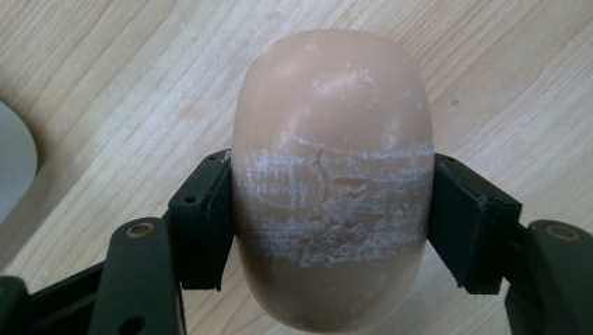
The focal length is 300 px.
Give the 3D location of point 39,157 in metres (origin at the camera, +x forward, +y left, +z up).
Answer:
(0.126, 0.107, 0.005)

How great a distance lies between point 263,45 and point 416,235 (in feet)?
0.293

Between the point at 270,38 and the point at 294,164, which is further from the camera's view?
the point at 270,38

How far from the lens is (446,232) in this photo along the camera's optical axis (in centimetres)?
7.5

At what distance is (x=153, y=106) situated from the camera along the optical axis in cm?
12.3

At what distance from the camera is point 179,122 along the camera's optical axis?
0.405ft

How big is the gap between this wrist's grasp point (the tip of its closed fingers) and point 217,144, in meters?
0.047

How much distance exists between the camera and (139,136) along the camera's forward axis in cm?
12.5

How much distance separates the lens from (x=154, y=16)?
118 mm

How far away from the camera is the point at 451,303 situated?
137 mm

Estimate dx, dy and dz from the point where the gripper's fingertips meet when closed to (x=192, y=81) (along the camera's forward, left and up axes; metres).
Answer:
(0.008, 0.051, 0.042)

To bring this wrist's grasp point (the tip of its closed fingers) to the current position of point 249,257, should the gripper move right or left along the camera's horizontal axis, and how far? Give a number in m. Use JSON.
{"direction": "left", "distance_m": 0.022}

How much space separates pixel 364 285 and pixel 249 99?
0.053 metres

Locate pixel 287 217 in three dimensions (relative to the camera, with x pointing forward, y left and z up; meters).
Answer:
(0.070, 0.002, -0.011)

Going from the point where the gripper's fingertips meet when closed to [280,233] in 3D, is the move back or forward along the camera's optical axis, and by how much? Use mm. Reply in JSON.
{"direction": "back", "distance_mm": 42}

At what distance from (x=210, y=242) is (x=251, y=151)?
2.2cm

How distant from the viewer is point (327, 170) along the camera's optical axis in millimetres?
66

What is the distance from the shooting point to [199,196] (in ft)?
0.220

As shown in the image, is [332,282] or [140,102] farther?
[140,102]

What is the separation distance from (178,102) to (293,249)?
8.3 centimetres

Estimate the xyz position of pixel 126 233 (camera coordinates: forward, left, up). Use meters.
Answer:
(0.065, 0.037, -0.014)

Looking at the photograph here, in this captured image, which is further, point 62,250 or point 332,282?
point 62,250

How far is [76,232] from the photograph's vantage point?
0.432 ft

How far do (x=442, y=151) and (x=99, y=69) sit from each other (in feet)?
0.471

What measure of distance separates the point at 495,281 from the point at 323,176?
0.150 ft
